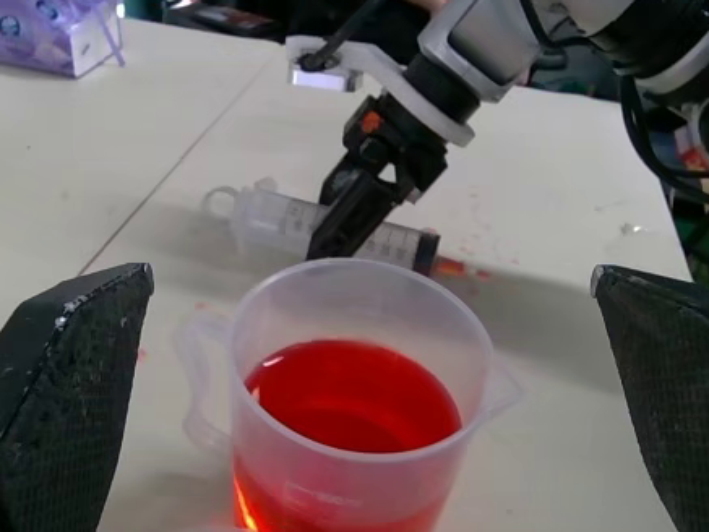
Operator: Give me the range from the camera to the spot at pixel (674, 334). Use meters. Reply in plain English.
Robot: Relative to the camera, the spot at pixel (674, 334) sits at a depth of 0.083 meters.
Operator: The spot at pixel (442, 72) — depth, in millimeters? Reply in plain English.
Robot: The depth of the spot at pixel (442, 72) is 333 millimeters.
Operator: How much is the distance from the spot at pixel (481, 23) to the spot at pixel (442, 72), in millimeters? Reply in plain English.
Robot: The straight-line distance between the spot at pixel (481, 23) and the spot at pixel (442, 72) is 30 millimeters.
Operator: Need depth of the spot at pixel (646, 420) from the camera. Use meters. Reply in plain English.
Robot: The estimated depth of the spot at pixel (646, 420) from the camera is 0.090 meters.
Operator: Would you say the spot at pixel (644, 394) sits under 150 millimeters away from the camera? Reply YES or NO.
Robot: YES
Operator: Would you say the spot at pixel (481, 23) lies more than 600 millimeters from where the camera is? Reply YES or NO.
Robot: NO
